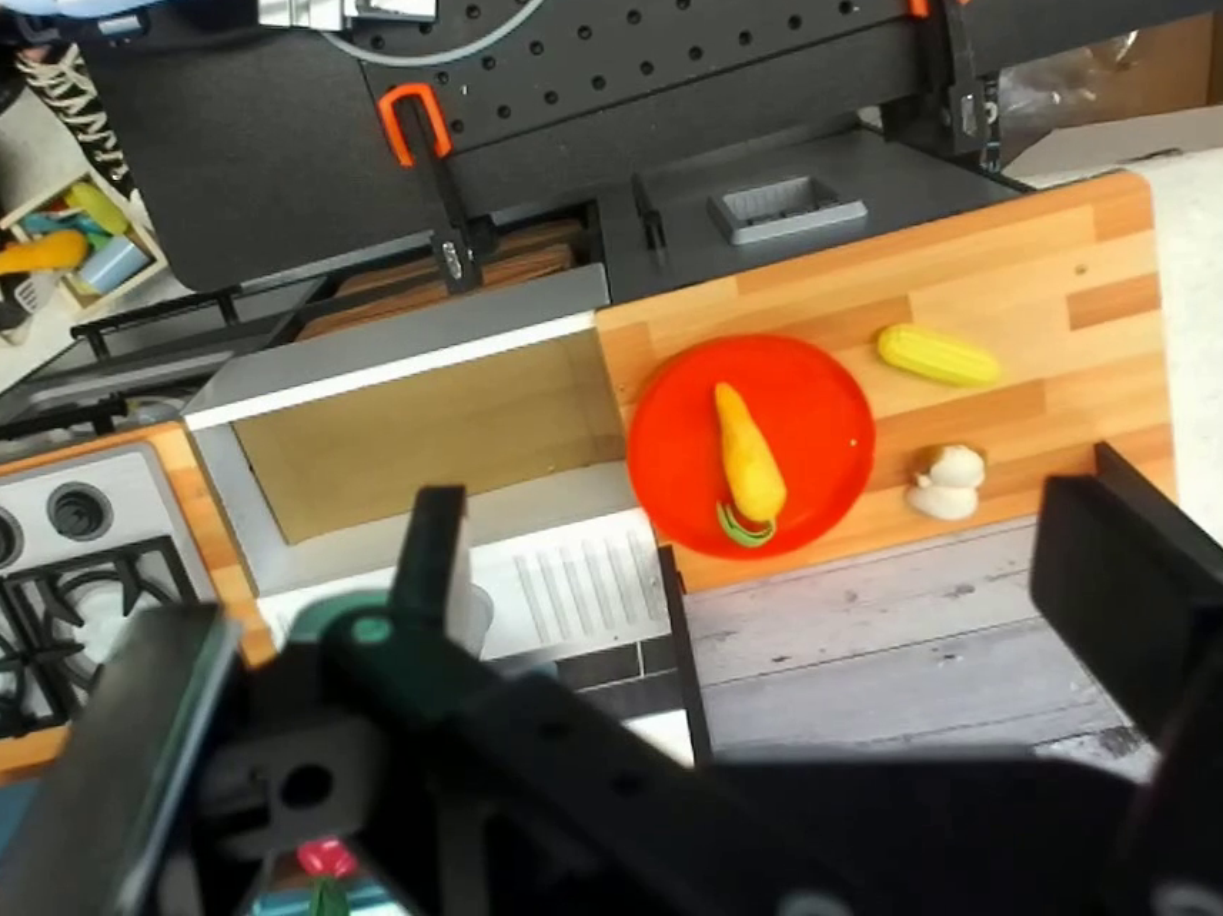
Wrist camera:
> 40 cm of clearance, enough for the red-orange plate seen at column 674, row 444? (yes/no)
yes
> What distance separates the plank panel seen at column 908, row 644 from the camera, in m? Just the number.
0.733
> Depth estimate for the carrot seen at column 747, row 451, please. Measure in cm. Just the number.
75.2
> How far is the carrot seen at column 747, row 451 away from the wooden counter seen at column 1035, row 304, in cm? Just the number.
23.7
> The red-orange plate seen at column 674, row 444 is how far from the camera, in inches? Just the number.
31.1
